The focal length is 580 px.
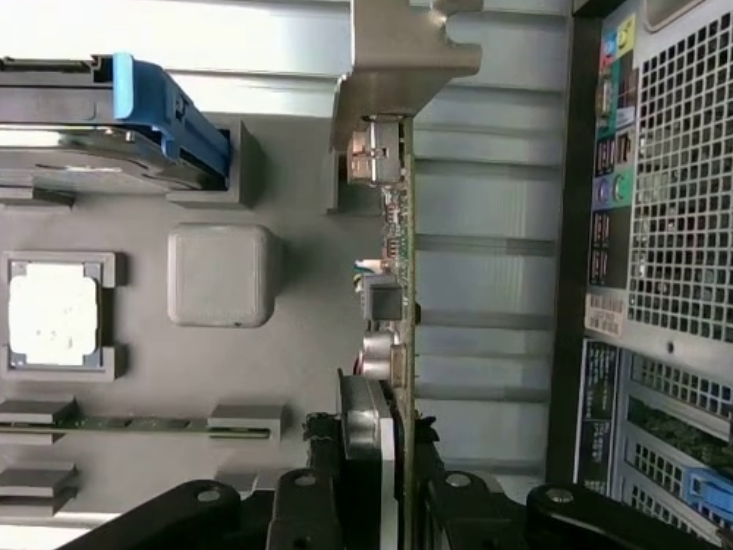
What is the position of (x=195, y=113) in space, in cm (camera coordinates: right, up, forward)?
(-5.9, 5.5, 19.4)

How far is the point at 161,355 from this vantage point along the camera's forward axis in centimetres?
29.6

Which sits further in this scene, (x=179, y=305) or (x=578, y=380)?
(x=578, y=380)

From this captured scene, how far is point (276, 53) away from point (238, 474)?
0.724 feet

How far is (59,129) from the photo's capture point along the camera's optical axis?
0.146 meters

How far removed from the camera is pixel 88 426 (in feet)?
0.899

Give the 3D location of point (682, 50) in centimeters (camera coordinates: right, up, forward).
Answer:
(12.2, 8.7, 22.7)

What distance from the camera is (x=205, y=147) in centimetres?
21.4

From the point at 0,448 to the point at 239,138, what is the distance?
20.6 centimetres

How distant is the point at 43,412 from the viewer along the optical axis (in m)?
0.272

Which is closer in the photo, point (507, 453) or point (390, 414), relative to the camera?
point (390, 414)

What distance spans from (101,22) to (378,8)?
248 millimetres

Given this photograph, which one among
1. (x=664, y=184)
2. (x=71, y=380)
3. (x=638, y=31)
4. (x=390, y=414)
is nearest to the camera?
(x=390, y=414)

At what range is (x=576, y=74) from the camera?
0.290m

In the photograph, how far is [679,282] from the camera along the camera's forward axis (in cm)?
21.9

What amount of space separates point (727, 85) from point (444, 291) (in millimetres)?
155

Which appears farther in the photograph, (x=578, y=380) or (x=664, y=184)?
(x=578, y=380)

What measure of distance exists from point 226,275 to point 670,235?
17.2cm

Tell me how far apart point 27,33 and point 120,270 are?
0.136m

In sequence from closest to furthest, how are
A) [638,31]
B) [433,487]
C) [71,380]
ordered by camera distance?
1. [433,487]
2. [638,31]
3. [71,380]

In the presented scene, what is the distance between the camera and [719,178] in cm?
19.9

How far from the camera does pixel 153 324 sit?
29.5cm

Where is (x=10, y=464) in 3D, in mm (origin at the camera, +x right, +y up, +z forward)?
(-186, -99, 292)
